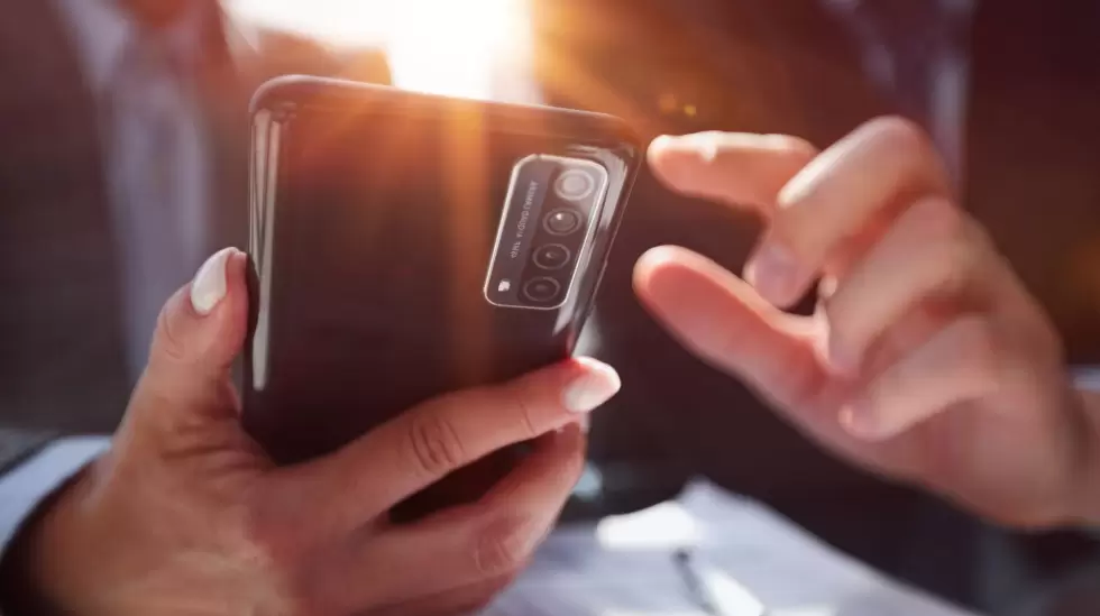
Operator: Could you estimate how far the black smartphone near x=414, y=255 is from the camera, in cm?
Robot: 23.8
